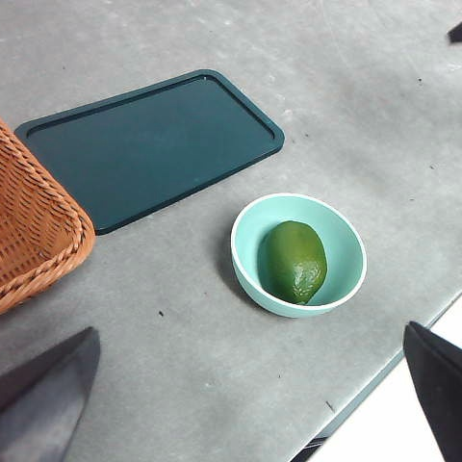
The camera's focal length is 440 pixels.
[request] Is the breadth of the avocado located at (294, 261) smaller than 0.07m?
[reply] Yes.
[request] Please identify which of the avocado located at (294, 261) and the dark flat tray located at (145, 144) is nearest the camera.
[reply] The avocado is closest.
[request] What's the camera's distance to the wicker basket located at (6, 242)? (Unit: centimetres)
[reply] It's 37.8cm away.
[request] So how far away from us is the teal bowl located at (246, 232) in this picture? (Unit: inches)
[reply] It's about 16.1in away.
